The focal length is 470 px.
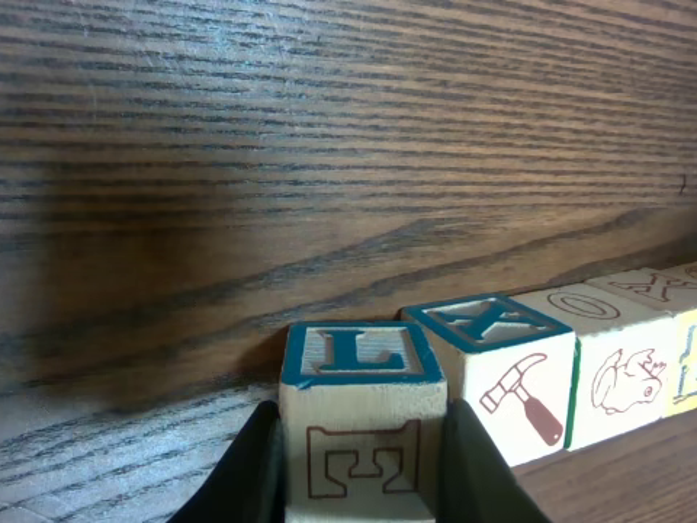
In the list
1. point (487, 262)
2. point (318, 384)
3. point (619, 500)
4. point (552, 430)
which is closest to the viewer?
point (318, 384)

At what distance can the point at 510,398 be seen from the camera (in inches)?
3.84

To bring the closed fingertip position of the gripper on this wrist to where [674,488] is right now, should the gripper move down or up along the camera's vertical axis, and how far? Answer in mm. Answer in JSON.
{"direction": "down", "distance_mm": 56}

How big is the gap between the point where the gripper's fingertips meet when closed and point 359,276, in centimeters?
3.5

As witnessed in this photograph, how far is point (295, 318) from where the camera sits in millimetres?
109

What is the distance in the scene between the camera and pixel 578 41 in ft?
0.391

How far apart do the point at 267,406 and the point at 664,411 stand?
0.326 ft

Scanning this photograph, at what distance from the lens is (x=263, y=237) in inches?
4.00

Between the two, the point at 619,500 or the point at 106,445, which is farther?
the point at 619,500

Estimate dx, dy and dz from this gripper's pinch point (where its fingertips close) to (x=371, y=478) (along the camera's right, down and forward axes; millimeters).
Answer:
(4, 5, -10)

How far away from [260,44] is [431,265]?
6.4 cm

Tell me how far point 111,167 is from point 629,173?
135 millimetres

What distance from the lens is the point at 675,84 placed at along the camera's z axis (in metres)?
0.135

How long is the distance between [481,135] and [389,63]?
29mm

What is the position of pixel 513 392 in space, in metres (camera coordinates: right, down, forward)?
(0.034, 0.027, 0.098)

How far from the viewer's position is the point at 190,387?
104 mm

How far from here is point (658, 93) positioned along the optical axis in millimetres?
133

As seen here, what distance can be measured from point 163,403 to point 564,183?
0.115 metres

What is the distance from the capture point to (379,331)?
10.4cm

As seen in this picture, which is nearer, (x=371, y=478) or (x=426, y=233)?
(x=371, y=478)

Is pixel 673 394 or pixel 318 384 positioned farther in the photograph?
pixel 673 394

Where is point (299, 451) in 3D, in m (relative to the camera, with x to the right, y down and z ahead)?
(-0.009, 0.034, 0.084)

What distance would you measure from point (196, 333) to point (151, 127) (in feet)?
0.141

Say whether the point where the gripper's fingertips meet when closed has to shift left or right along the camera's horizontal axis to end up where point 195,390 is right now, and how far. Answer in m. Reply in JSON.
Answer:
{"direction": "left", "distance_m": 0.034}

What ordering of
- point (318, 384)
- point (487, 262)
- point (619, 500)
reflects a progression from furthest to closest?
point (619, 500) → point (487, 262) → point (318, 384)

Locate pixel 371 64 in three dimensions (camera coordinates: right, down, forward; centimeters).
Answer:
(0.5, -4.2, 10.1)

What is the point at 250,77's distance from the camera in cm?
9.3
